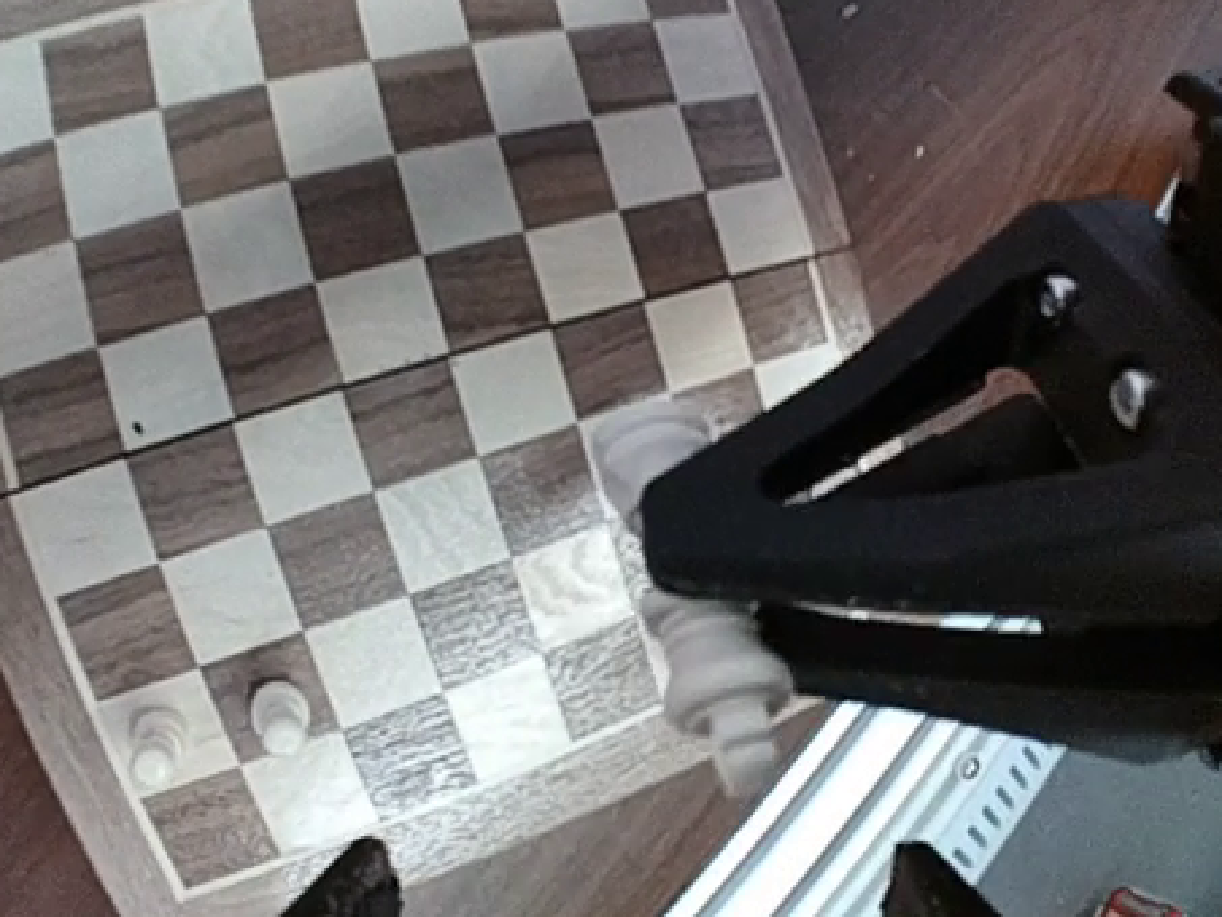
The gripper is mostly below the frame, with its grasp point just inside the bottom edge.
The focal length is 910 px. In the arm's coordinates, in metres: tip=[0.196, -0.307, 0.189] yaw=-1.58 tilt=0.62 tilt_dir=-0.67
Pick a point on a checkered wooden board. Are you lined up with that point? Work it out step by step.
Checkered wooden board: pixel (325, 244)
Going straight down, the gripper lands at: (411, 643)
Error right in the image ≈ -0.026 m
Error up in the image ≈ 0.108 m
Image right, in the arm's axes = (cos(yaw), sin(yaw)) = (cos(-1.58), sin(-1.58)) = (-0.009, -1.000)
Image up, in the arm's axes = (-sin(yaw), cos(yaw)) = (1.000, -0.009)
Move = error right × image right + error up × image up = -0.026 × (-0.009, -1.000) + 0.108 × (1.000, -0.009) = (0.108, 0.025) m
New position = tip + move = (0.196, -0.307) + (0.108, 0.025) = (0.304, -0.282) m
Distance to move = √(0.108² + 0.025²) = 0.111 m
Lined up (within 0.02 m)? 0.111 ≥ 0.02, so no
